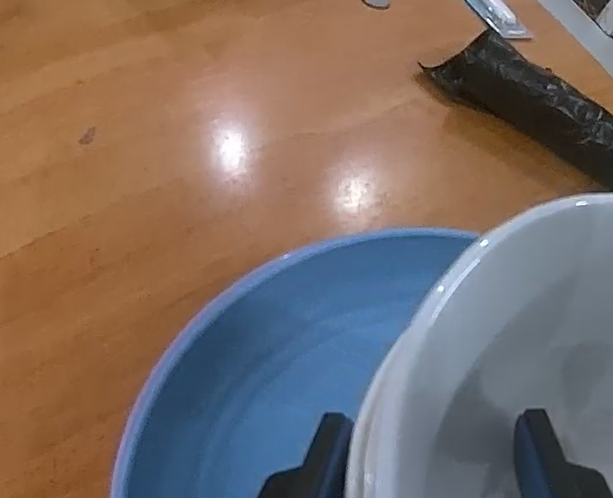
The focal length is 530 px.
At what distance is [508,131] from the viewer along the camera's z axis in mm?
273

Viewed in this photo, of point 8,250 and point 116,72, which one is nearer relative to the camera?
point 8,250

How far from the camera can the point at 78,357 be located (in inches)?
6.90

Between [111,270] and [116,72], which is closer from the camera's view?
[111,270]

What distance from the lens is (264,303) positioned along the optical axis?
6.44 inches

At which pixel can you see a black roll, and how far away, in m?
(541,112), 0.250 m

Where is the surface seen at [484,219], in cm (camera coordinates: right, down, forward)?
(8.3, -1.4, 23.8)

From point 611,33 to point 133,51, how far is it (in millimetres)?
1508

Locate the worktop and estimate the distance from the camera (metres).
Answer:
(10, 189), 0.203 metres

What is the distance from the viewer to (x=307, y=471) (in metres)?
0.092

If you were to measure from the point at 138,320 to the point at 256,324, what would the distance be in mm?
52

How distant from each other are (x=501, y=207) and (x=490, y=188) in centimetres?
1.1

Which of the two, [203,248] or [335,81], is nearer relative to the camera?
[203,248]

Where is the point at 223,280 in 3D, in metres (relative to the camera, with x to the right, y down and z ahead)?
(-0.032, 0.012, 0.200)

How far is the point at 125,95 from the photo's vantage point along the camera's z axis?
0.780ft

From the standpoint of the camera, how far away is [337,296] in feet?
0.594

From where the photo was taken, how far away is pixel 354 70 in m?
0.272

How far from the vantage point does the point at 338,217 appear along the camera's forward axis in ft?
0.731

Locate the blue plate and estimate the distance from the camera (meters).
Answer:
[268,361], 0.170 meters

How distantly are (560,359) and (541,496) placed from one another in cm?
5.8
